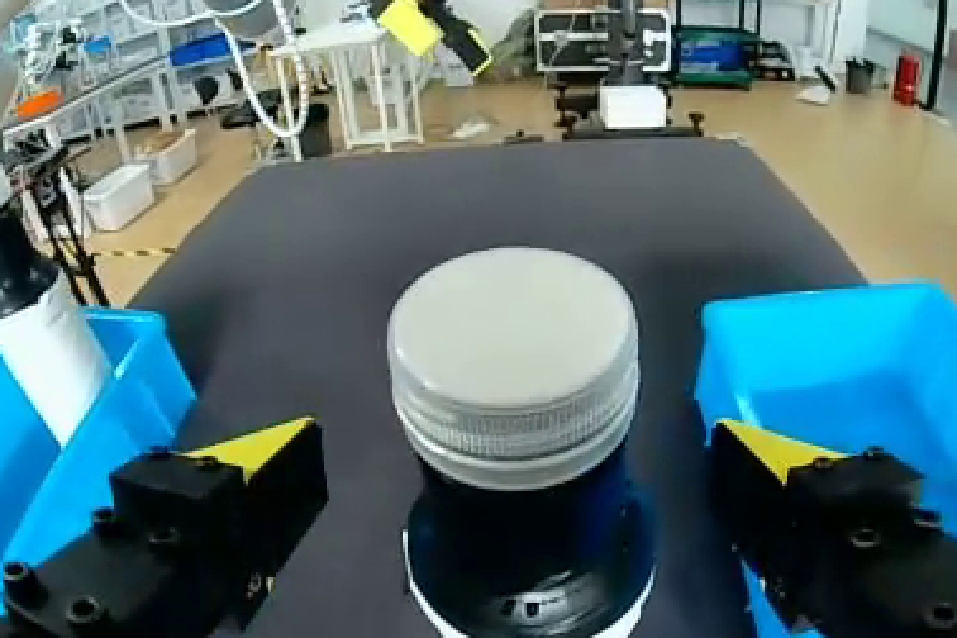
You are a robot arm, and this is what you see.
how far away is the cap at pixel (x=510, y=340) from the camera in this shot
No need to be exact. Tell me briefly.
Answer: The z-distance from the camera to the cap at pixel (x=510, y=340) is 7 cm.
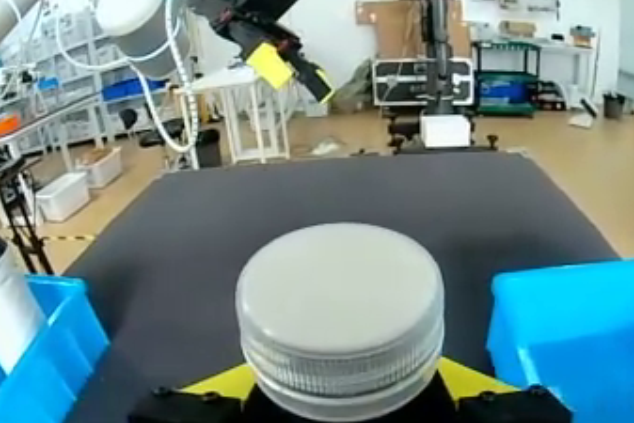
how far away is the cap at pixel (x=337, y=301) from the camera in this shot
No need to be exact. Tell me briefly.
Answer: The z-distance from the camera to the cap at pixel (x=337, y=301) is 8 cm.
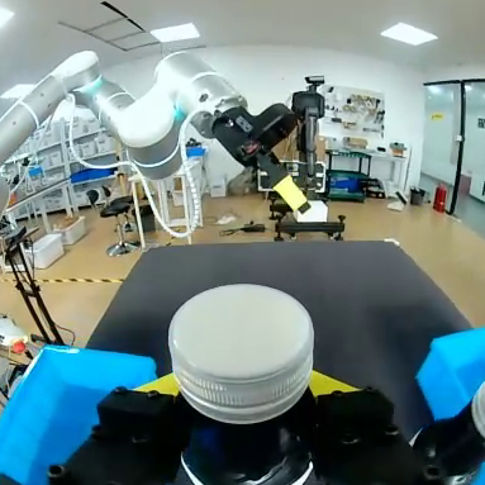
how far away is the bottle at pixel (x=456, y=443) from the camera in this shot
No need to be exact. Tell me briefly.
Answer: The z-distance from the camera to the bottle at pixel (x=456, y=443) is 10 cm.
